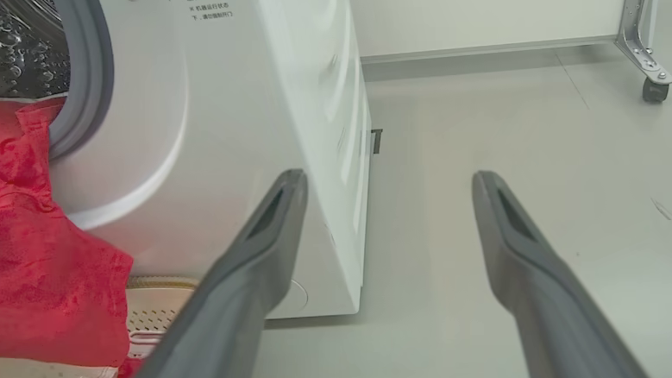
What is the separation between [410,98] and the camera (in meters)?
0.939

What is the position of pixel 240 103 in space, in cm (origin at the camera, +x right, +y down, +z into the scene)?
(-7.3, -6.5, 32.4)

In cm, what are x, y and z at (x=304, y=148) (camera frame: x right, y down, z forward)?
(-2.6, -3.4, 35.1)

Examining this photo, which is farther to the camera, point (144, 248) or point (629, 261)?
point (629, 261)

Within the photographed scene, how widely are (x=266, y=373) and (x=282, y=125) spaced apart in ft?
1.077

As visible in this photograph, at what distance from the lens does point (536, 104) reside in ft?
2.701

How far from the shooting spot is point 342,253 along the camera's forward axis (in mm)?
458

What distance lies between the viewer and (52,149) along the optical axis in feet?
1.274

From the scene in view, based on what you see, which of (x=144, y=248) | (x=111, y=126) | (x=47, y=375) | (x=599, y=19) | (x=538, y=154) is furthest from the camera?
(x=599, y=19)

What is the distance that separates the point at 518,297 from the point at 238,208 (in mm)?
345

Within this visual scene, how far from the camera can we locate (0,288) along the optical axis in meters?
0.345

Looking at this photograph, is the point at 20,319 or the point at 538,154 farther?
the point at 538,154

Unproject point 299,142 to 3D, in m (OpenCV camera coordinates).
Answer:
(-0.030, -0.038, 0.346)

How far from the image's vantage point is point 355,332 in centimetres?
53.3

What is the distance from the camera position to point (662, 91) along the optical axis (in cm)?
72.6

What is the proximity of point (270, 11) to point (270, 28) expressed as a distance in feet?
0.042

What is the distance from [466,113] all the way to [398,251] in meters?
0.384

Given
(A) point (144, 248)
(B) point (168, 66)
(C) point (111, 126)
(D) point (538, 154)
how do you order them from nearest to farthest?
1. (B) point (168, 66)
2. (C) point (111, 126)
3. (A) point (144, 248)
4. (D) point (538, 154)

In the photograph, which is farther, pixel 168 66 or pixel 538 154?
pixel 538 154

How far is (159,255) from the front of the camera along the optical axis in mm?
453

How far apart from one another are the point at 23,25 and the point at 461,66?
2.791 feet

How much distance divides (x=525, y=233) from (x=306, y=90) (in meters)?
0.304

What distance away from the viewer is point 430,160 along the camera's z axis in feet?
2.490
